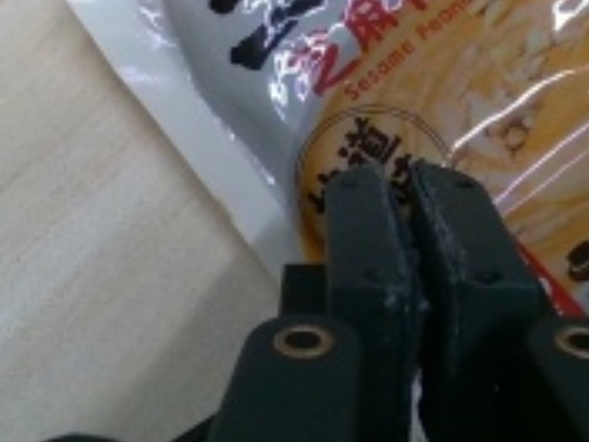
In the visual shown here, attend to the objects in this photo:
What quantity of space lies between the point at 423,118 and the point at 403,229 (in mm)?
27

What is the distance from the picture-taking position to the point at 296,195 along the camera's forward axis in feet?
0.376

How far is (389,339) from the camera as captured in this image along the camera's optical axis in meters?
0.072

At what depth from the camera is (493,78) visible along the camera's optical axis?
0.348ft

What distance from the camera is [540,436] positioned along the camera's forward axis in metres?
0.064

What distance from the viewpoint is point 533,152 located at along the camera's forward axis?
10.3 cm

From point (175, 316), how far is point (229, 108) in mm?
34

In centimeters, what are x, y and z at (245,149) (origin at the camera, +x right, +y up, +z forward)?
(-0.8, 1.2, 12.1)

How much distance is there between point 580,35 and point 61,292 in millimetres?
90

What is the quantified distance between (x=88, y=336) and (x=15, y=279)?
0.049 feet

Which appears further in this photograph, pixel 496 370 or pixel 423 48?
pixel 423 48

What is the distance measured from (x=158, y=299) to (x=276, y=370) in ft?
0.178

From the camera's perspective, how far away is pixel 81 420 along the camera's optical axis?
4.28 inches

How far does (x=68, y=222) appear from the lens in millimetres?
118

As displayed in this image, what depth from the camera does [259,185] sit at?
12.0cm

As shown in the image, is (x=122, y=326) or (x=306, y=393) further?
(x=122, y=326)

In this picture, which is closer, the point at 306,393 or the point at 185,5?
the point at 306,393

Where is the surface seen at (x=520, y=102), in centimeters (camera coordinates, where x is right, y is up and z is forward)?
(3.3, 1.8, 10.5)

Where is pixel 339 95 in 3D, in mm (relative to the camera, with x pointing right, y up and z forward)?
(7, 19, 109)

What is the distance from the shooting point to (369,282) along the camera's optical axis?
0.234 ft
